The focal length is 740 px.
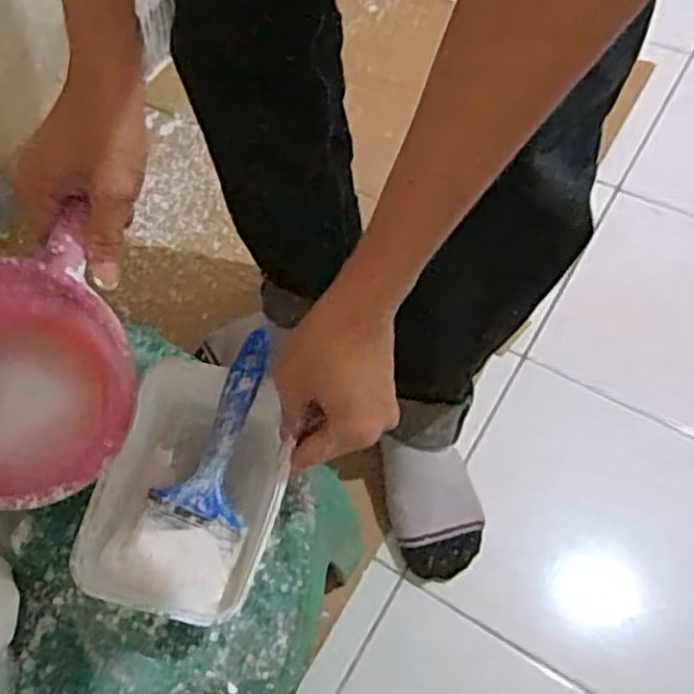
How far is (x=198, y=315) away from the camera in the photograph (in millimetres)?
898

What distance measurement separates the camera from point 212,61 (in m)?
0.595

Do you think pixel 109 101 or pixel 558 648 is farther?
pixel 558 648

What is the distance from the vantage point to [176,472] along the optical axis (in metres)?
0.527

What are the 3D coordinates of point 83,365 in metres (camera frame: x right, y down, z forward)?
(-0.180, 0.013, 0.477)

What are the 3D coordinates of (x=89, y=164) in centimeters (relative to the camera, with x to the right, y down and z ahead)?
(-15.0, -10.6, 40.7)

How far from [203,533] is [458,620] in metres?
0.371

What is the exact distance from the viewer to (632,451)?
0.925 m

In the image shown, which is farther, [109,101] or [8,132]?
[8,132]

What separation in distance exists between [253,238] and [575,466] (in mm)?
462

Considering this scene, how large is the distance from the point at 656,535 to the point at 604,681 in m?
0.170

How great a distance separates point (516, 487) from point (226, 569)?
500 millimetres

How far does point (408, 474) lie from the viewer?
820mm

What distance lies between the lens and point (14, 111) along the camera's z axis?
86.9 centimetres

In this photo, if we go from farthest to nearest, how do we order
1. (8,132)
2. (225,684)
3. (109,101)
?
(8,132) → (225,684) → (109,101)

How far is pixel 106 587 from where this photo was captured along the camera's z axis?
1.552 ft

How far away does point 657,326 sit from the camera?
1018 mm

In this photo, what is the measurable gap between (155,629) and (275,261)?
1.327ft

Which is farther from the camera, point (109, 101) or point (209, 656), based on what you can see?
point (209, 656)

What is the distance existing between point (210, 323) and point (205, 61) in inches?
14.39

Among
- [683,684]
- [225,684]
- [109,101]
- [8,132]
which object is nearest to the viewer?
[109,101]

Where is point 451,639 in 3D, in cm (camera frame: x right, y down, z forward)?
(9.4, 28.8, 76.7)

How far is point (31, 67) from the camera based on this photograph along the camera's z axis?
2.830ft
